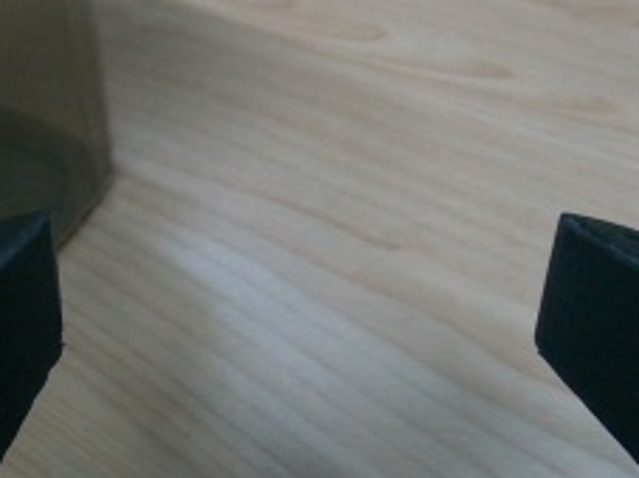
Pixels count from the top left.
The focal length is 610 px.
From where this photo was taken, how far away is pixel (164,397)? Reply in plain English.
Its depth is about 14.9 centimetres.
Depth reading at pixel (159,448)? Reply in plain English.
The depth is 14.2 centimetres.
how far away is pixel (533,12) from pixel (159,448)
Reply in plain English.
Straight line: 22.2 centimetres.
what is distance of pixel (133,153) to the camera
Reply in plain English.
That's 19.9 centimetres.
